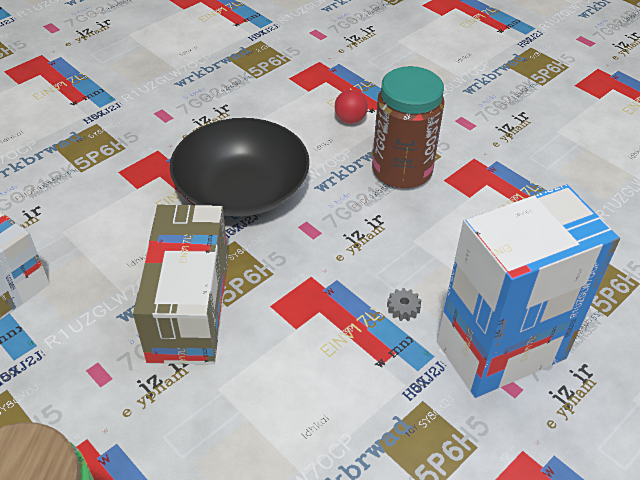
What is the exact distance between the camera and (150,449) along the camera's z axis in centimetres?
63.5

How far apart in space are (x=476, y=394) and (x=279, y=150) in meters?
0.35

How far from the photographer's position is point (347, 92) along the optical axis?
89.6cm

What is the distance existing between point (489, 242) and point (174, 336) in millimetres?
276

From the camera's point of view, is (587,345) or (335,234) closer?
(587,345)

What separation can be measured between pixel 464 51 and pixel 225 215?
1.428ft

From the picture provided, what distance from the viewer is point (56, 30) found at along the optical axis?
104.3cm

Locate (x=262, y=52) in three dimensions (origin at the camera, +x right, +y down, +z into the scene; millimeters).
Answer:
(-75, -246, 1015)

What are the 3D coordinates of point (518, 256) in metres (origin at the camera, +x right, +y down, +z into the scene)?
(0.145, 0.012, 0.565)

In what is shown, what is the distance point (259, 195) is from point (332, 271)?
0.419ft

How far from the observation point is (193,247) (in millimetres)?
685

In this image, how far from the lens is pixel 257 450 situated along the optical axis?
2.087 ft

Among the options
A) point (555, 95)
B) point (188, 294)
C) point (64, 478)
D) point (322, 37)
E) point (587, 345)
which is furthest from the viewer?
point (322, 37)

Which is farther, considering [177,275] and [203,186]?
[203,186]

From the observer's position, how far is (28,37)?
3.381 feet

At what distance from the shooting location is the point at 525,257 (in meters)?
0.56

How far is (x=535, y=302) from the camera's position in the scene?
23.32 inches

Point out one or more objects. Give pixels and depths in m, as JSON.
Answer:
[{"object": "bowl", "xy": [240, 165], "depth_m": 0.862}, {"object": "jar", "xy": [407, 126], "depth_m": 0.775}]
